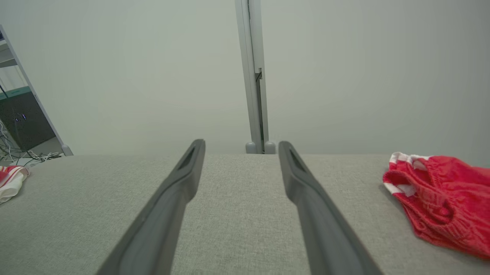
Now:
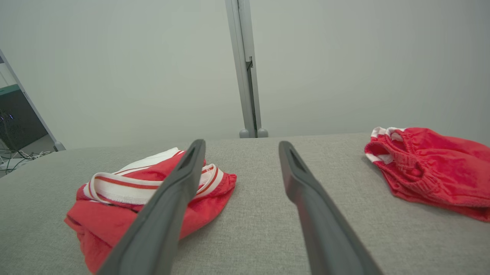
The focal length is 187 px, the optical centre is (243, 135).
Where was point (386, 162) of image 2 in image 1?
[407, 194]
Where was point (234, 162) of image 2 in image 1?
[237, 183]
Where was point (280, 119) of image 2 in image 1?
[289, 132]
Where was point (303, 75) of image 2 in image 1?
[314, 88]
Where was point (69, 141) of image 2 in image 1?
[75, 144]
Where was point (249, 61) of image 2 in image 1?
[258, 72]
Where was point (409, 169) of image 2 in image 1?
[436, 208]
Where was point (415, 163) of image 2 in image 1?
[444, 202]
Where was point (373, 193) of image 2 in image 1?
[393, 232]
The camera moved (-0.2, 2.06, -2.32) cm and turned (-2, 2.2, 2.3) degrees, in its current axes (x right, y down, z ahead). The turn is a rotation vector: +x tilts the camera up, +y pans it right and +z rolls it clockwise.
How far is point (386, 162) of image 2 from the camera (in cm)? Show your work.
In image 1: (407, 194)
Lens distortion: too large to triangulate
Depth by eye ≈ 27.0 cm
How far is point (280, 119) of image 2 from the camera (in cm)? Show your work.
In image 1: (289, 132)
Lens distortion: small
Corrected for the turn = (289, 132) rotated by (2, -2.2, -2.3) degrees = (281, 124)
Disparity in y = 124 - 119 = 5 px, too small to triangulate
Depth by eye ≈ 66.4 cm
